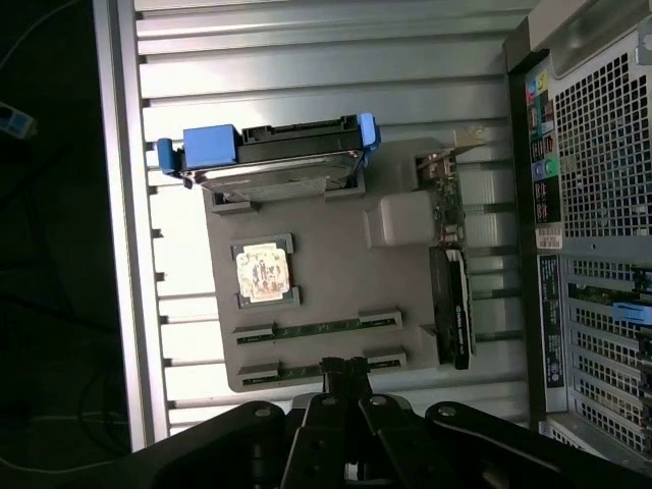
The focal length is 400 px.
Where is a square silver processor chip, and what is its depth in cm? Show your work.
Location: (261, 264)
Edges: (260, 244), (266, 301)
Apparent size = √((266 − 260)² + (301 − 244)²) = 57 px
Real size ≈ 4.9 cm
Distance = focal length × real size ÷ apparent size = 400 × 4.9 ÷ 57 = 34.4 cm
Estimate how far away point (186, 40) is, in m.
0.364
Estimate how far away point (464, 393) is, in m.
0.372
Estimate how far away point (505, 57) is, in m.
0.353
